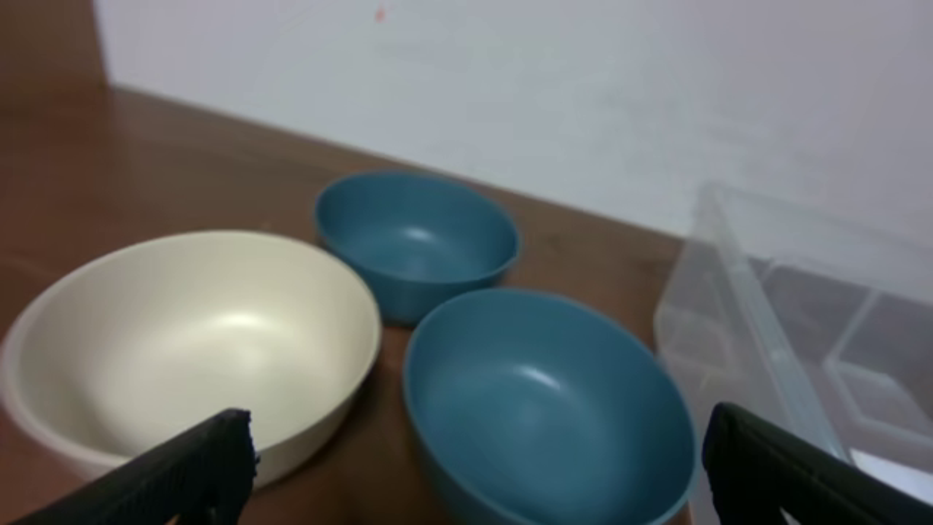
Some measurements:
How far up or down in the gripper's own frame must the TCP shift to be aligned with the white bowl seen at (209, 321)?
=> 4.0 inches down
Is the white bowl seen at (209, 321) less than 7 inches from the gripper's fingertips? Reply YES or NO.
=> NO
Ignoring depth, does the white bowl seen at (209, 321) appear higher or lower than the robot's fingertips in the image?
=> higher
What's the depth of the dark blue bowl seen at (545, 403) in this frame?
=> 13.0 inches
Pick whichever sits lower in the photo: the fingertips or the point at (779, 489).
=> the point at (779, 489)
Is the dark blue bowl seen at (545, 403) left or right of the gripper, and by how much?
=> 2.1 inches right
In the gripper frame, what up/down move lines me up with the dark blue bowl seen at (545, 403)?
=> 6.3 inches down
